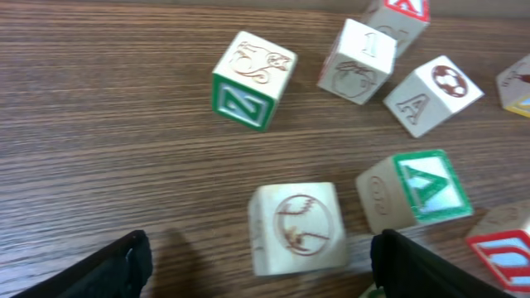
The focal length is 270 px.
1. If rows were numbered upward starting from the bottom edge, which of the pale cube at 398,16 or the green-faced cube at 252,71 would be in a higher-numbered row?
The pale cube.
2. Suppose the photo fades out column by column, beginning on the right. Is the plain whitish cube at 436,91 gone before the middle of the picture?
Yes.
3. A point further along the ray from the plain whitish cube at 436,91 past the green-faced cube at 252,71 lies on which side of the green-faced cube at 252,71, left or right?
Left.
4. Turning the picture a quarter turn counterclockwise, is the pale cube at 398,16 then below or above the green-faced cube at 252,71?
Above.
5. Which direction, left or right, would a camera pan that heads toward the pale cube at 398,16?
Right.
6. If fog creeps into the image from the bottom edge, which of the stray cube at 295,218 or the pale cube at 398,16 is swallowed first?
The stray cube.
